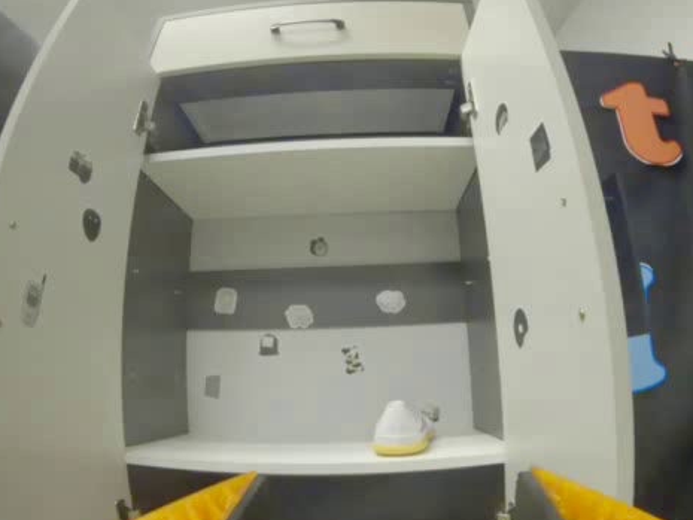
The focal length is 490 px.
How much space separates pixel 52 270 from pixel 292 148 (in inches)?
14.88

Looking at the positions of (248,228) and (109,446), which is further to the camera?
(248,228)

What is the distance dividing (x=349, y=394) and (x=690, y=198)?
0.91 m

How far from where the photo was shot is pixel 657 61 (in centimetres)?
101.4

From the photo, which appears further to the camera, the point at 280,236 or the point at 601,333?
the point at 280,236

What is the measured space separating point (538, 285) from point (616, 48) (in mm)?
1754

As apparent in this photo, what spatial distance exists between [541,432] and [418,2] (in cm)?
75.0

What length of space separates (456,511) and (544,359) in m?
0.46

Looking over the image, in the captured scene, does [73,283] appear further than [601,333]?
Yes

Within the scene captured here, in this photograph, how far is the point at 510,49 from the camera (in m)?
0.44

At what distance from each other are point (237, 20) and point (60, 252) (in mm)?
518

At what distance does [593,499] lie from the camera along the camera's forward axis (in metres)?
0.11

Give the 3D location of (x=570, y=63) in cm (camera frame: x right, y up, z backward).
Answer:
(57.7, 60.3, -107.0)

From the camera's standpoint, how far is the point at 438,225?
34.59 inches

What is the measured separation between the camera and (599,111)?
39.72 inches

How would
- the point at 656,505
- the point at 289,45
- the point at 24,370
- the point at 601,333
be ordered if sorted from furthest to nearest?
the point at 656,505
the point at 289,45
the point at 24,370
the point at 601,333

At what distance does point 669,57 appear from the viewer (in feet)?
3.31

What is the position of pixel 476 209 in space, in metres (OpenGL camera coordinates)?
(0.194, 0.088, -0.698)

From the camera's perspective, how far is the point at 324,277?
85.7 cm

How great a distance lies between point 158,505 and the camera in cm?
53.3

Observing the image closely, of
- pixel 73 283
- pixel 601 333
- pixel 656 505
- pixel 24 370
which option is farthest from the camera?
pixel 656 505

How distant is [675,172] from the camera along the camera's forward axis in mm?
926

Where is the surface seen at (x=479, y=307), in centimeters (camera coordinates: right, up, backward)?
(20.2, -8.2, -70.4)
